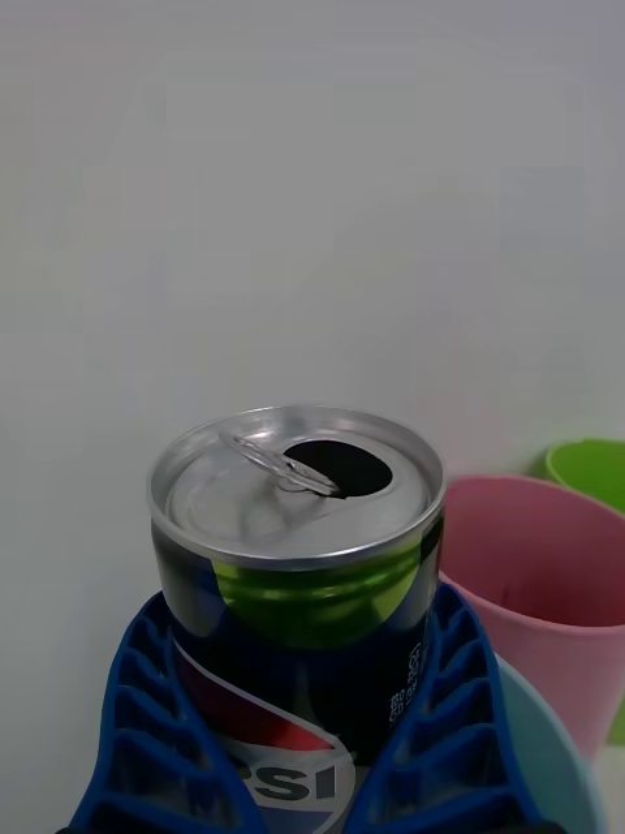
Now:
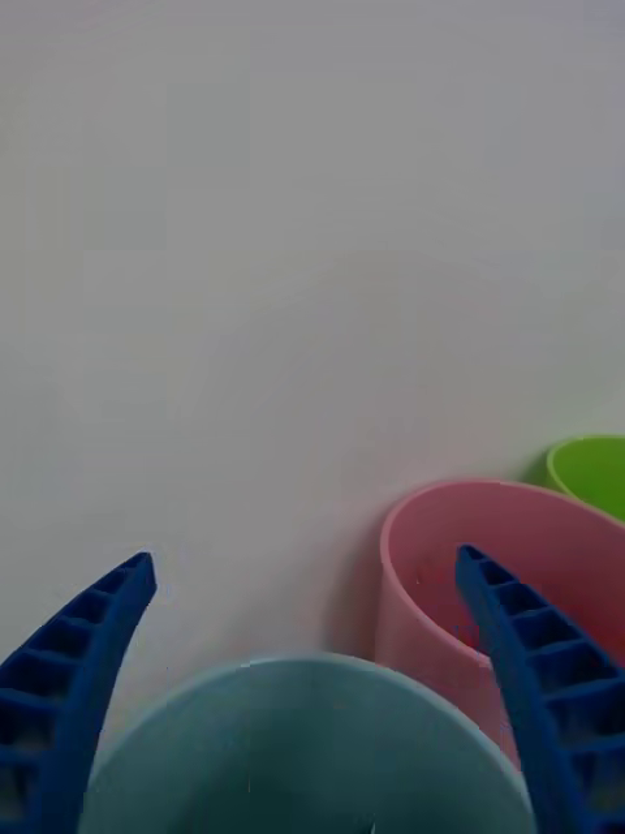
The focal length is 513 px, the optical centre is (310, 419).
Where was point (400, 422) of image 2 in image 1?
[417, 423]
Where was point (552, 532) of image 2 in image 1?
[550, 520]
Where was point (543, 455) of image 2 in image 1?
[544, 453]
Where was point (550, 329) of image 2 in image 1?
[543, 342]
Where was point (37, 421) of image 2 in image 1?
[133, 416]
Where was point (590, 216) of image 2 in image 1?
[576, 245]
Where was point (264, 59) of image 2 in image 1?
[316, 129]
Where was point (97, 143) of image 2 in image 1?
[191, 197]
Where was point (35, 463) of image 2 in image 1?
[130, 451]
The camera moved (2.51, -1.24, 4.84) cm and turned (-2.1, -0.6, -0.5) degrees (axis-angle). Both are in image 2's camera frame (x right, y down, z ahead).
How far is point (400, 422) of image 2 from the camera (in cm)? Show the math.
Same point in image 1: (417, 423)
Lens distortion: small
Without the rotation = (417, 423) rotated by (2.1, 0.6, 0.5) degrees = (423, 405)
Disparity in x = 423 - 400 = 23 px
Pixels from centre = 423 - 310 = 113 px
Depth = (focal length * move right - pixels from centre * move ahead) / disparity = (513 * 2.51 - 113 * 4.84) / 23 = (1287.63 - 546.92) / 23 = 740.71 / 23 = 32.2 cm
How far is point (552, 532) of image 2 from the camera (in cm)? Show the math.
Same point in image 1: (550, 520)
Lens distortion: small
Without the rotation = (550, 520) rotated by (2.1, 0.6, 0.5) degrees = (554, 503)
Disparity in y = 503 - 532 = -29 px
Pixels from centre = 503 - 419 = 84 px
Depth = (focal length * move down - pixels from centre * move ahead) / disparity = (513 * (-1.24) - 84 * 4.84) / (-29) = (-636.12 - 406.56) / (-29) = -1042.68 / (-29) = 36.0 cm
